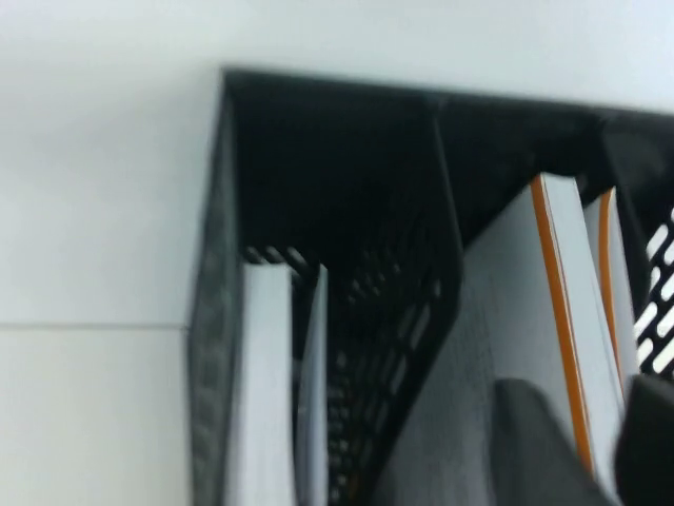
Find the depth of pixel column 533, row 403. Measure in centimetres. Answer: approximately 10.3 cm
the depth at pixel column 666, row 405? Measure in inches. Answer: approximately 3.9 in
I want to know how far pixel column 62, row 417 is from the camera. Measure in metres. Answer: approximately 0.463 m
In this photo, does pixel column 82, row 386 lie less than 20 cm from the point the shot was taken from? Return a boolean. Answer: false
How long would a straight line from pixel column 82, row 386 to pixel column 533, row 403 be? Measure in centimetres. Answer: approximately 43.9 cm
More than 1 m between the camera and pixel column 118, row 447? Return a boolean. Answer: false
